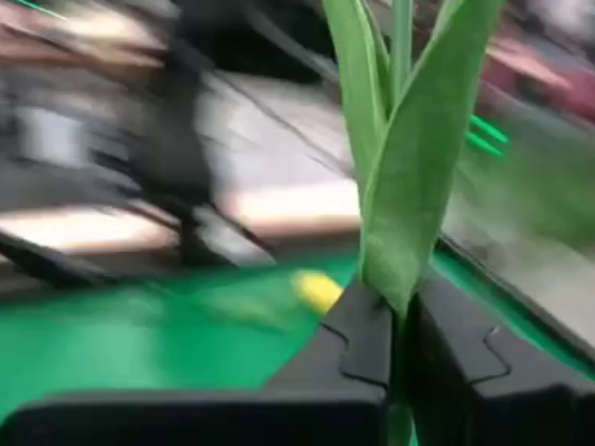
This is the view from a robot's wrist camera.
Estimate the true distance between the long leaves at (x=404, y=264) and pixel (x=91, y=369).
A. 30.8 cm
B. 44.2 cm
B. 44.2 cm
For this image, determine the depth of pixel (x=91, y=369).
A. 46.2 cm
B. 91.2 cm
A. 46.2 cm
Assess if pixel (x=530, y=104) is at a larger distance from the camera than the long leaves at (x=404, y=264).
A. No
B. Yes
B. Yes
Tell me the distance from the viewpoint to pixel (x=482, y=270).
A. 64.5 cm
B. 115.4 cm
A. 64.5 cm
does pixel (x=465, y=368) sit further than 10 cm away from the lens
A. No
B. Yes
A. No
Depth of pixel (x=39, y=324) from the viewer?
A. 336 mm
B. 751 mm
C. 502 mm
C. 502 mm
